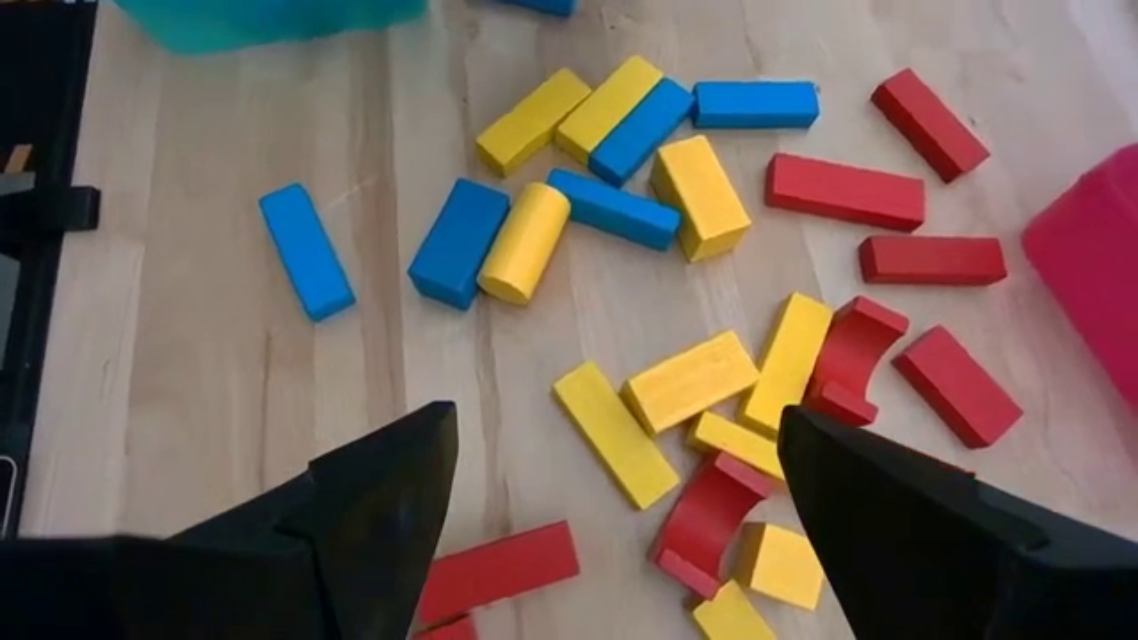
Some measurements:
If the photo were rotated 180 degrees, which side of the yellow cylinder at (523, 248) would the blue rectangular block at (765, 104) be on, left or right?
Left

If a robot that mixes up left and right were told to grab the one on the left in this view, which of the yellow cylinder at (523, 248) or the blue rectangular block at (765, 104) would it grab?
The blue rectangular block

